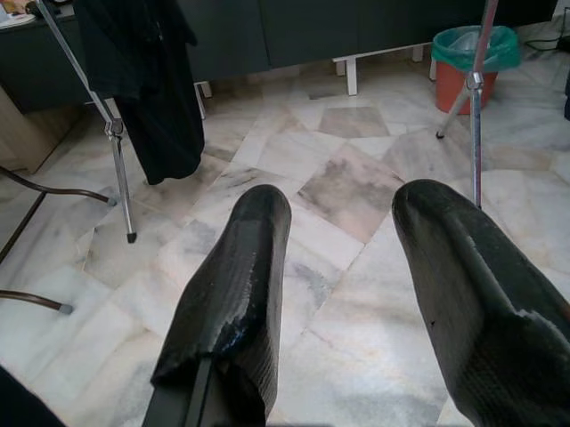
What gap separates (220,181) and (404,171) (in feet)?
2.083

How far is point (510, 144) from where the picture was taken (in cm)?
119.6

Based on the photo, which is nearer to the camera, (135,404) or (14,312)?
(135,404)

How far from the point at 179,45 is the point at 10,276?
87.2 centimetres

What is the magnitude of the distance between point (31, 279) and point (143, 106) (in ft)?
2.075

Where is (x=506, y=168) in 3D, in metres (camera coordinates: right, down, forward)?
(0.687, -0.122, 1.116)

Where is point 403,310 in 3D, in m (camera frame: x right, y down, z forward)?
(0.271, 0.240, 0.831)

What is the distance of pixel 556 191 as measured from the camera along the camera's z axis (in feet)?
3.341

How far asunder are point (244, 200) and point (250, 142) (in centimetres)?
138.3

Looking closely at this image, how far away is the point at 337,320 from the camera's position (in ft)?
2.743

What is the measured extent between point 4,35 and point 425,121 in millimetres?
1583

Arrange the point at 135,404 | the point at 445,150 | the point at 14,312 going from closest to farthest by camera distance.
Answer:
the point at 135,404 < the point at 14,312 < the point at 445,150

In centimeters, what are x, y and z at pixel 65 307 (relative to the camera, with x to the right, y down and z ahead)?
(-59.2, 26.7, 95.2)

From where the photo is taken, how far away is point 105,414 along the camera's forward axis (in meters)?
0.766

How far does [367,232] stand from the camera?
100.8 cm

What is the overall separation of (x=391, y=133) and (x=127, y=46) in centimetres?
91.3

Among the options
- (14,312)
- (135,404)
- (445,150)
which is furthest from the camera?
(445,150)

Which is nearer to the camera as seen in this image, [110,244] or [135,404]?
[135,404]

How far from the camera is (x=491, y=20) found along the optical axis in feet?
2.747

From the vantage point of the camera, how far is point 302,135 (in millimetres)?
1422

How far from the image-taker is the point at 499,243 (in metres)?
0.066

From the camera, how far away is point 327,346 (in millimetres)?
796

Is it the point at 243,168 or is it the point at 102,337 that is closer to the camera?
the point at 102,337
